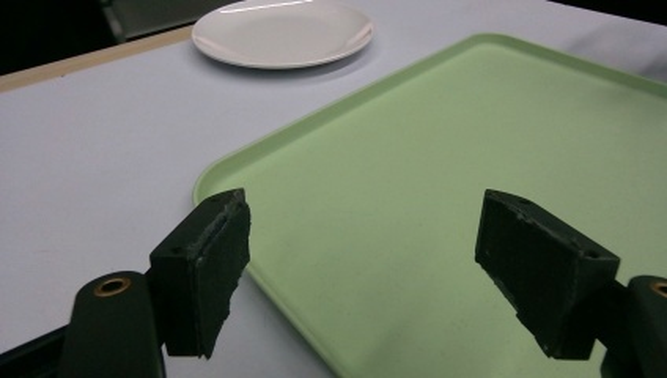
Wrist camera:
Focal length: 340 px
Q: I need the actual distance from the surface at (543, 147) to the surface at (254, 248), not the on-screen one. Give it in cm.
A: Roughly 23.2cm.
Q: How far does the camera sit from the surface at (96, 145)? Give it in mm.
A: Approximately 264mm.
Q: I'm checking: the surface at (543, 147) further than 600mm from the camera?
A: nope
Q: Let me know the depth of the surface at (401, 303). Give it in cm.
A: The depth is 17.4cm.
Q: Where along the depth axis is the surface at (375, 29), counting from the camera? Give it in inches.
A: Depth: 17.0in.
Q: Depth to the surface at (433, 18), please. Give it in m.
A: Roughly 0.463m from the viewpoint.
